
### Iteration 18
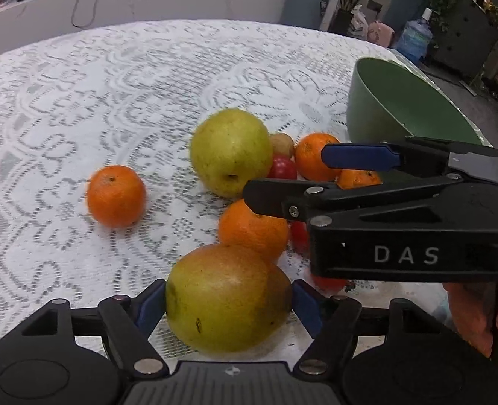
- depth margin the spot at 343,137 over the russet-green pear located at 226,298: 20 cm
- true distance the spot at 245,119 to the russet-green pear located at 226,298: 13 cm

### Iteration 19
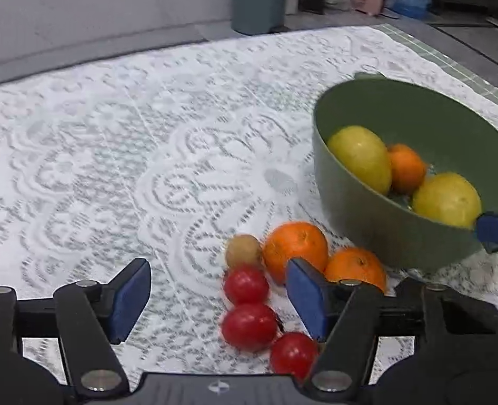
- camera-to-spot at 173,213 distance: 32 cm
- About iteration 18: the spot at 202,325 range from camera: 11 cm

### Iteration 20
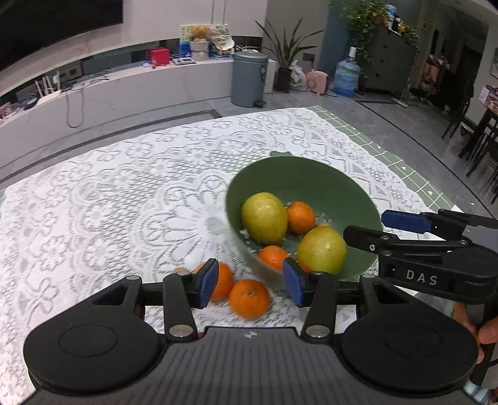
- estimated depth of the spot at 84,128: 124 cm
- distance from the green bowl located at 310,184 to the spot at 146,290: 30 cm

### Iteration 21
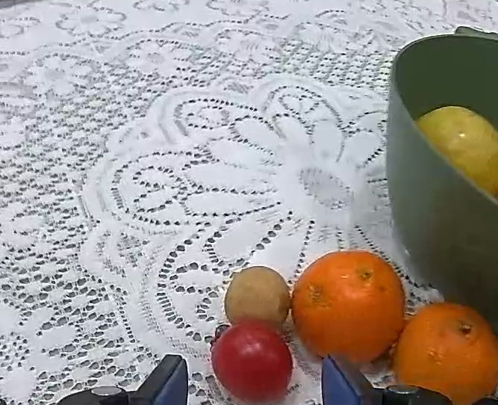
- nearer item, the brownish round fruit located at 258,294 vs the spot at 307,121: the brownish round fruit located at 258,294
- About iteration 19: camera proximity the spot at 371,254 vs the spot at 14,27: the spot at 371,254
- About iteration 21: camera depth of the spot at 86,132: 32 cm
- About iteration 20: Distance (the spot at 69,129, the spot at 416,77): 495 cm
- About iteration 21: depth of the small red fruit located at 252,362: 19 cm
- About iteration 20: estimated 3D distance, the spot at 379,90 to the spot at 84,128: 338 cm
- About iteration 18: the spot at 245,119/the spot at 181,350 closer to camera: the spot at 181,350
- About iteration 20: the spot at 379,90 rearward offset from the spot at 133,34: 137 cm
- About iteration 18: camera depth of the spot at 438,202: 8 cm
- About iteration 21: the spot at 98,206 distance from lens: 27 cm
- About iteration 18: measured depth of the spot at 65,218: 18 cm
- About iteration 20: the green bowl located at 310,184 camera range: 34 cm
